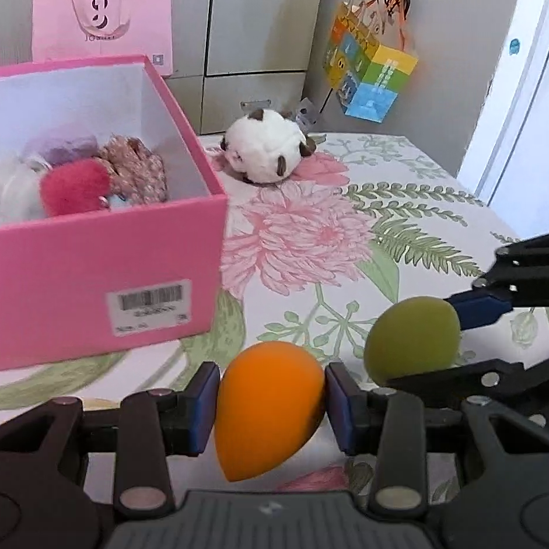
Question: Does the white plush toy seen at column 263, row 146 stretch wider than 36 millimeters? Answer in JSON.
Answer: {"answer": true}

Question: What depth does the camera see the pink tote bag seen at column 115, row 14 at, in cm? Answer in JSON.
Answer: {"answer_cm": 78.3}

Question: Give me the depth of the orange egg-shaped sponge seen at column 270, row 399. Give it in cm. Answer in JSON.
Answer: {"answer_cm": 13.6}

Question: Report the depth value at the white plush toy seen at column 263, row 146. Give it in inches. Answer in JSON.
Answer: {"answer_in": 16.0}

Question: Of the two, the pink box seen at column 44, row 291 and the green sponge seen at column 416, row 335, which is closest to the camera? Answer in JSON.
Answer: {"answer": "green sponge"}

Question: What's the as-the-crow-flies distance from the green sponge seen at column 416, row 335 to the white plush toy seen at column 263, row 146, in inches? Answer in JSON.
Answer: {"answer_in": 11.1}

